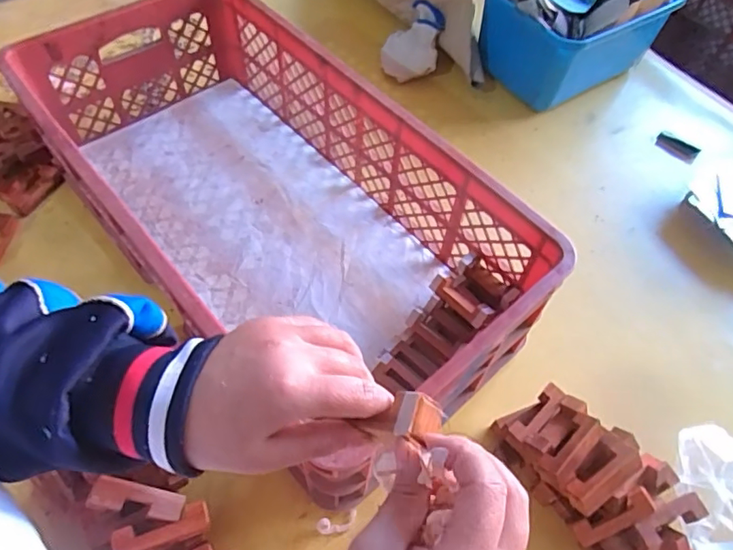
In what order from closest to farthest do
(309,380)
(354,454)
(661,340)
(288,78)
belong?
(309,380)
(354,454)
(661,340)
(288,78)

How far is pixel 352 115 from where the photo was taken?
0.68 metres

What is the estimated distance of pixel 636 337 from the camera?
2.262 ft

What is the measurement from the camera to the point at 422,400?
26.7 cm

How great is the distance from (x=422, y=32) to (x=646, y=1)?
1.129 ft

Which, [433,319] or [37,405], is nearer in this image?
[37,405]

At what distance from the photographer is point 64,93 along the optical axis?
722 millimetres

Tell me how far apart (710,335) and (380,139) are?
0.50m

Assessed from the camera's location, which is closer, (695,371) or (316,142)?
(695,371)

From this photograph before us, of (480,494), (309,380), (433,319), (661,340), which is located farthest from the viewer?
(661,340)

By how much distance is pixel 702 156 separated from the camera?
32.49 inches

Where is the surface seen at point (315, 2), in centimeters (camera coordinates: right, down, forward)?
(-9.9, -53.1, 101.8)

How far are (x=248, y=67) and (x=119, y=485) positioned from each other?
614 mm

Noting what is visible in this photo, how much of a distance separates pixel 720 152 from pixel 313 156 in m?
0.65

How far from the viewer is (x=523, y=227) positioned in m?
0.55

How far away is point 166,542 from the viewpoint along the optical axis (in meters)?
0.48

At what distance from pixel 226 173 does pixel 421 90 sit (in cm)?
36.7

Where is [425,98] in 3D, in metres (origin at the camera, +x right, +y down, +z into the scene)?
(0.102, -0.302, 0.893)

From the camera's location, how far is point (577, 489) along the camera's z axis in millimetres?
492

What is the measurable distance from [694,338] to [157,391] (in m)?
0.68

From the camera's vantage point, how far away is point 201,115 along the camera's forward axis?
829 millimetres

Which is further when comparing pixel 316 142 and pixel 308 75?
pixel 316 142

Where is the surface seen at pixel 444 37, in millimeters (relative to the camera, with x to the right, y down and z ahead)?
(136, -415, 905)
